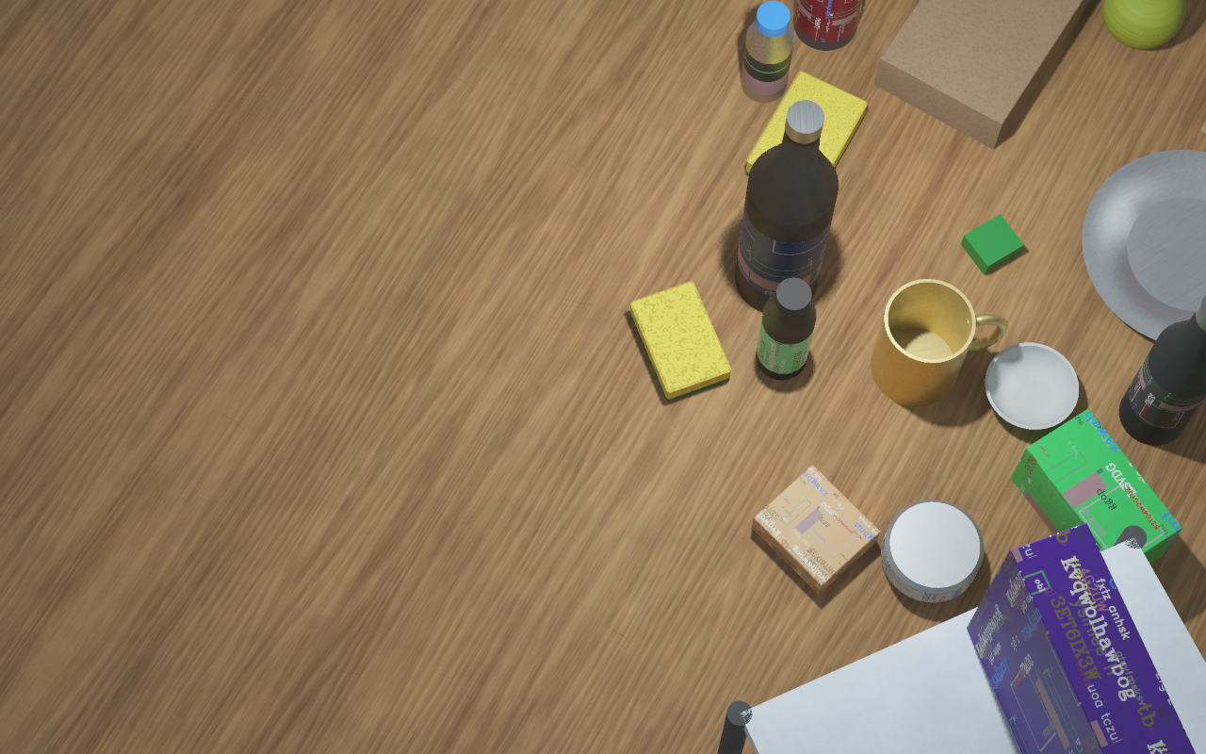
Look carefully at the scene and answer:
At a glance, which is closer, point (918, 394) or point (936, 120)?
point (918, 394)

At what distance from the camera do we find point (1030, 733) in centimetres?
157.7

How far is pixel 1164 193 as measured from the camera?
2080 millimetres

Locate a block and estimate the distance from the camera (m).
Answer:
(992, 244), 2.045 m

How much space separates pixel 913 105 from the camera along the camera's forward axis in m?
2.118

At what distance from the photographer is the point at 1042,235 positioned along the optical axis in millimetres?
2070

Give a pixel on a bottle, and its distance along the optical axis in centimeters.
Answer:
(786, 330), 192.0 centimeters

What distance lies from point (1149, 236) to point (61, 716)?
3.474ft

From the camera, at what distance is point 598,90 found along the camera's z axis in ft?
6.975

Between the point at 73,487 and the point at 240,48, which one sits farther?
the point at 240,48

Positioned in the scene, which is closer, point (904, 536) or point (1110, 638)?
point (1110, 638)

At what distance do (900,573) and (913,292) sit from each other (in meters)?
0.245

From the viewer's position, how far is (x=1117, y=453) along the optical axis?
6.257 ft

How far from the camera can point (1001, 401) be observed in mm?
2001

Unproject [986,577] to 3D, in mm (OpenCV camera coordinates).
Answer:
(332, 173, 1945)

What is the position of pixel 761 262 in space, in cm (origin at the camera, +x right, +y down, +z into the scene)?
(13.8, -9.9, 195.0)

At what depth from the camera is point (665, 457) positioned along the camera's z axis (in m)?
1.986

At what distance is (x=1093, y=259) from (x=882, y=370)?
234 mm

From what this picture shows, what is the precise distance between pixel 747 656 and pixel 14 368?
703 millimetres
